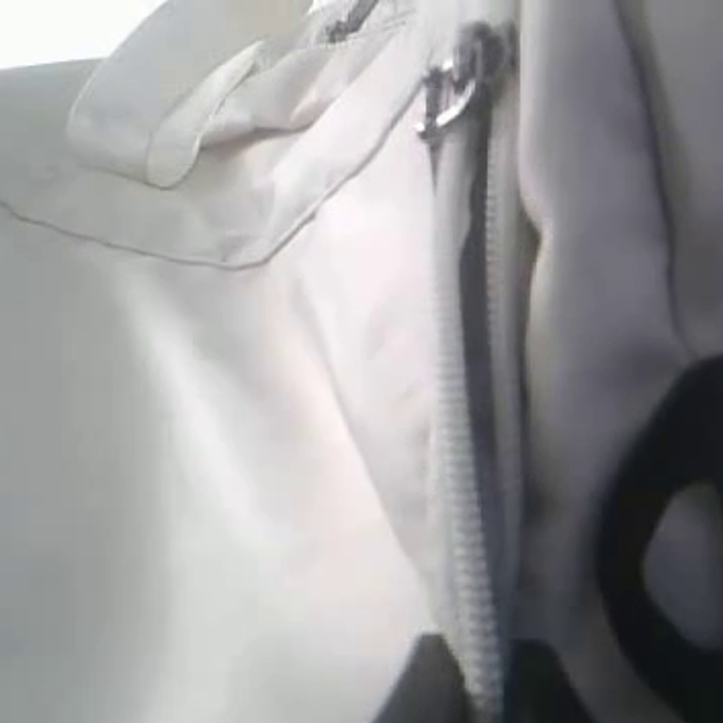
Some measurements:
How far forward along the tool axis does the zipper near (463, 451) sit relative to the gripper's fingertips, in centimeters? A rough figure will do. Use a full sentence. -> Moving straight along its axis, the tool tip reaches the level of the zipper near (463, 451) after 1 centimeter.
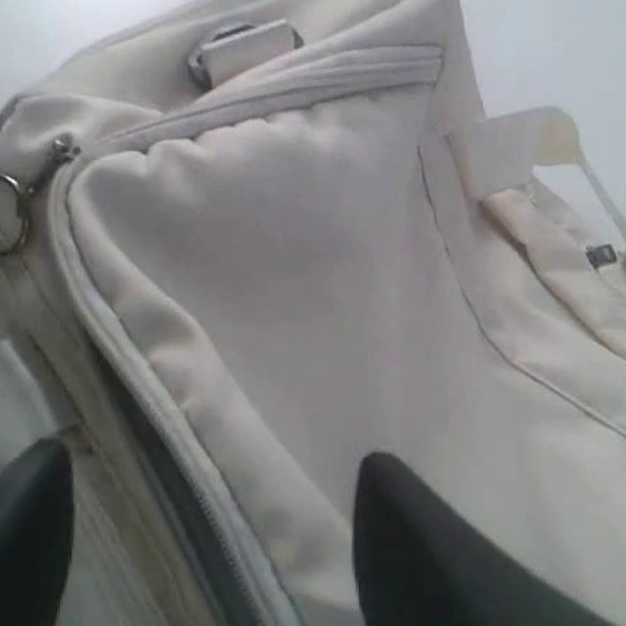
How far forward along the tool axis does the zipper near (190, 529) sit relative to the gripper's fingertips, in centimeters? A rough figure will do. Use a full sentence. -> Moving straight along its axis, the tool tip reaches the level of the zipper near (190, 529) after 6 centimeters.
